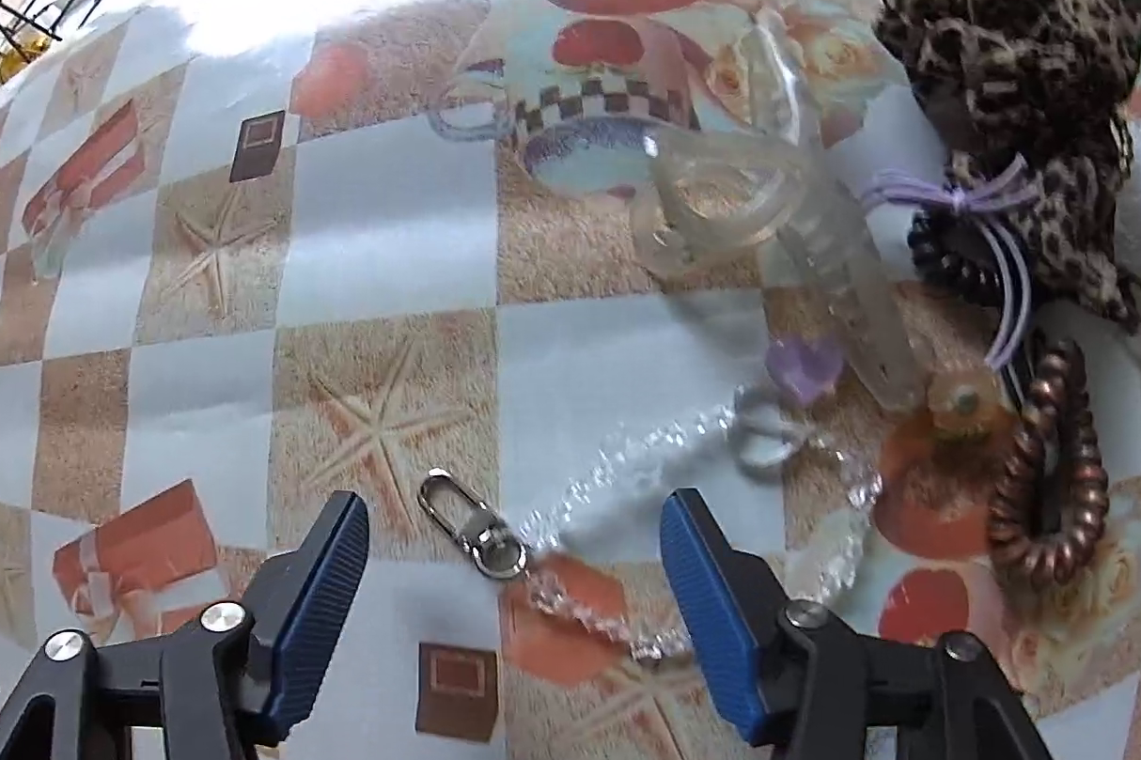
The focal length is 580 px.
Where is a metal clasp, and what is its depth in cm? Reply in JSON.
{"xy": [488, 539], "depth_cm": 13.3}
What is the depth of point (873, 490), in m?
0.115
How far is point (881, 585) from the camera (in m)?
0.108
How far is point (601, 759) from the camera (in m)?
0.113
